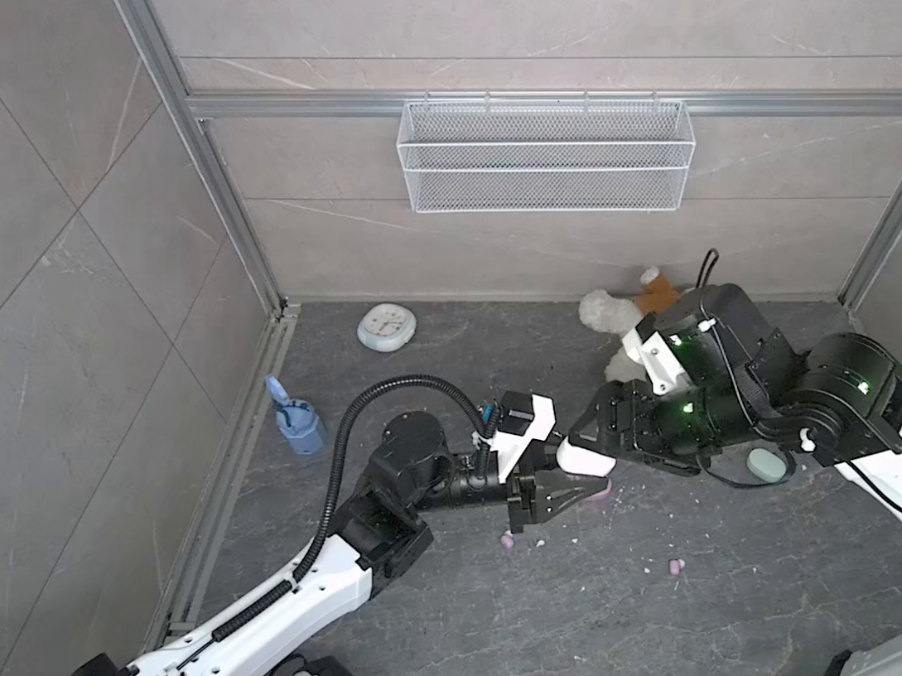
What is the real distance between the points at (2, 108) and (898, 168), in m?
1.264
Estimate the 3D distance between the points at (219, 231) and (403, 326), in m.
0.362
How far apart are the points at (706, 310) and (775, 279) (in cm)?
90.5
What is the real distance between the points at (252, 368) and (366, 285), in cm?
27.5
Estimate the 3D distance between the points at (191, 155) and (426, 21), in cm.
44.5
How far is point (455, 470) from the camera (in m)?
0.611
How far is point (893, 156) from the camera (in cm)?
102.9
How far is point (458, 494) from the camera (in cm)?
59.6
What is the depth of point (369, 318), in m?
1.165
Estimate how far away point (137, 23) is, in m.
0.825
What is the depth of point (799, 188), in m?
1.076
